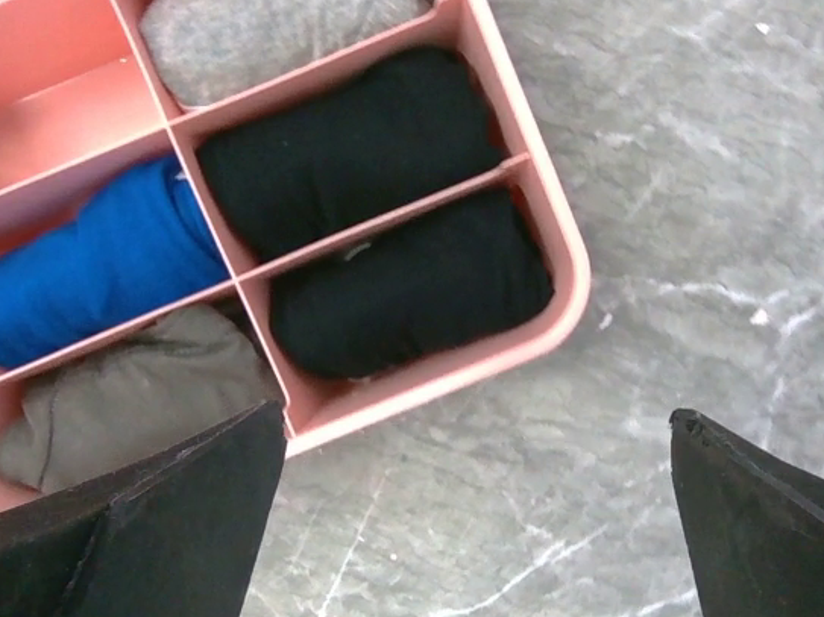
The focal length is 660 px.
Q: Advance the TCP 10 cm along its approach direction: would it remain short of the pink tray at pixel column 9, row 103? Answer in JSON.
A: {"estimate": true}
